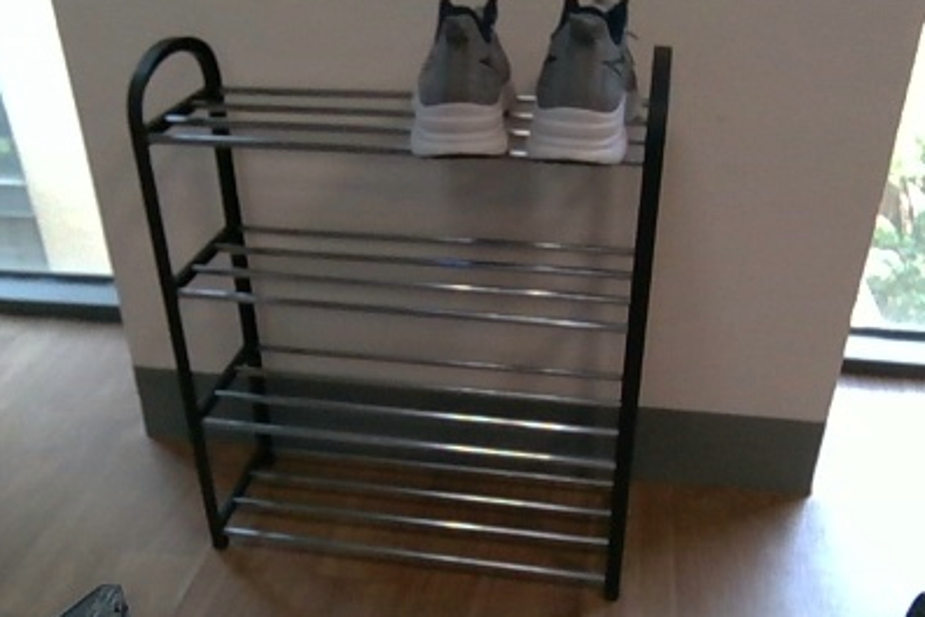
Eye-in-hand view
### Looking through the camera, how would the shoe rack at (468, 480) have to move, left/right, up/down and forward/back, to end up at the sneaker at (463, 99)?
1.8 cm to the left, 35.0 cm up, 46.2 cm back.

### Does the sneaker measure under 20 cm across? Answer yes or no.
Yes.

